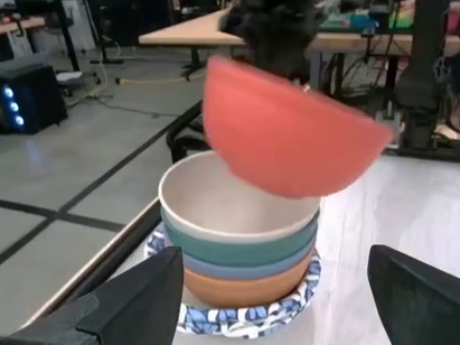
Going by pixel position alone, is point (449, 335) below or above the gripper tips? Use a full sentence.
In the photo, point (449, 335) is below the gripper tips.

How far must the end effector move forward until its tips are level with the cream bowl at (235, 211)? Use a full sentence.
Along the gripper's pointing direction, the cream bowl at (235, 211) lies ahead of the fingertips by 11.3 inches.

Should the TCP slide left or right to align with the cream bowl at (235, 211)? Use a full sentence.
Compared with the jaws, the cream bowl at (235, 211) is off to the left.

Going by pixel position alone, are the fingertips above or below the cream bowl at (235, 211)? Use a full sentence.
The fingertips appear below the cream bowl at (235, 211) in the picture.

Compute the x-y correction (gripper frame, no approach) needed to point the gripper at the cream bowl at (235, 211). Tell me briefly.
Move 0.7 inches to the left and 3.8 inches down.

